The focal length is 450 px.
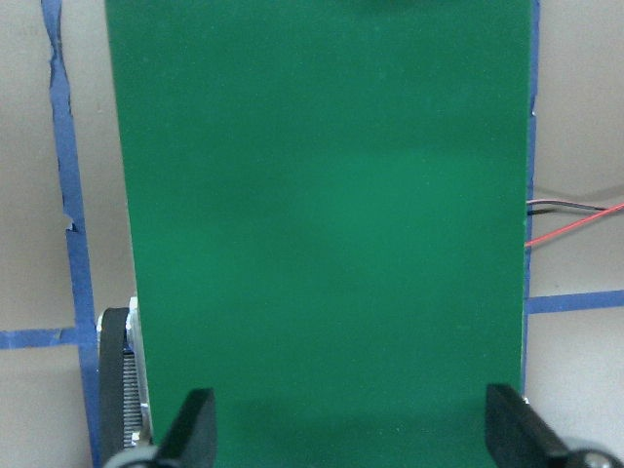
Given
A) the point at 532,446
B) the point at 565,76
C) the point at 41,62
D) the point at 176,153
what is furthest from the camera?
the point at 565,76

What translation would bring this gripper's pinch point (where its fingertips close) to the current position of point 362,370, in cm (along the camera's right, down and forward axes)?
(0.7, -0.4, 1.6)

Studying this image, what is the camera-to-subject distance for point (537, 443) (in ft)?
0.364

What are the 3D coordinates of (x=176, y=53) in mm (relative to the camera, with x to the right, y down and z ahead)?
(-47, -62, 154)

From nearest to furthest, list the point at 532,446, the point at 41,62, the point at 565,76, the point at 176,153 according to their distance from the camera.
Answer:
the point at 532,446 → the point at 176,153 → the point at 41,62 → the point at 565,76

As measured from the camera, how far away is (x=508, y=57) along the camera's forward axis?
162 millimetres

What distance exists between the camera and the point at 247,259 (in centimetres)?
16.6

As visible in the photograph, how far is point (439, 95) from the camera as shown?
162mm

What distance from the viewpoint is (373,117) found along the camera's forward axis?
161 millimetres

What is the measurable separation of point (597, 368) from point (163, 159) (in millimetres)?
266

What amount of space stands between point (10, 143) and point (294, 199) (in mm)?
158

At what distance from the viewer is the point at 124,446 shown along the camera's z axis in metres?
0.188

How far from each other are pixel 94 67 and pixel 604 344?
31.7cm

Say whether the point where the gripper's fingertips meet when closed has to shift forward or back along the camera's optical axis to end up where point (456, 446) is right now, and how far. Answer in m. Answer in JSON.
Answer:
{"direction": "forward", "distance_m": 0.026}

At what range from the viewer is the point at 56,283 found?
234 mm

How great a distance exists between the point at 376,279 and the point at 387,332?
0.072 ft

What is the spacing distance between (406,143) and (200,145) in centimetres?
7.3

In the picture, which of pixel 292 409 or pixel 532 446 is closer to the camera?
pixel 532 446

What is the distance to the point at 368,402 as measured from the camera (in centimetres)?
17.9

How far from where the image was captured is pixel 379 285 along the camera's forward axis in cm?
17.1

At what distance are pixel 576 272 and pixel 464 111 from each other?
0.148 m

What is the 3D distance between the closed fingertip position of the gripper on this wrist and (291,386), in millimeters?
26

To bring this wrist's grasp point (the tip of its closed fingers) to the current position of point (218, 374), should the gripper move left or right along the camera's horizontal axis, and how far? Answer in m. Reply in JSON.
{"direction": "left", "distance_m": 0.048}

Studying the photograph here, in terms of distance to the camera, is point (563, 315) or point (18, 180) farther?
point (563, 315)

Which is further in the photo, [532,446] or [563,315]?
[563,315]

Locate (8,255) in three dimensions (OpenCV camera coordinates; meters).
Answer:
(-0.156, 0.011, 0.231)

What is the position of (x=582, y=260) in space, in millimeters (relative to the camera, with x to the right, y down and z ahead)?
(151, 15, 255)
